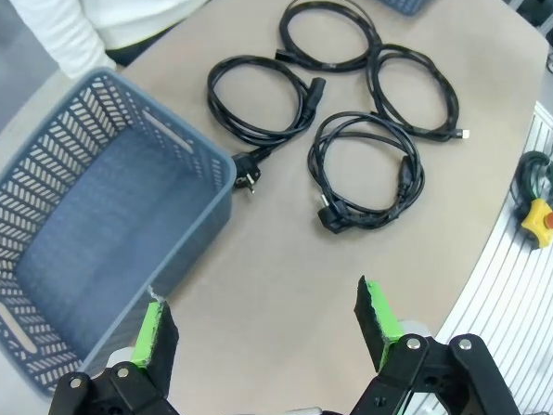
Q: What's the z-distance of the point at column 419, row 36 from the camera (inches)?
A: 20.7
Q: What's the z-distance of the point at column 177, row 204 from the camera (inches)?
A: 16.3
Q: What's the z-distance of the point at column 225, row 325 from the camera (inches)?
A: 15.0
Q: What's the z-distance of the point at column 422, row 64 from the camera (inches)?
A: 19.4
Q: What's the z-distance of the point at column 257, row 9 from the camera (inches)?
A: 20.3
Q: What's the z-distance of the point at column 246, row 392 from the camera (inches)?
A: 14.2
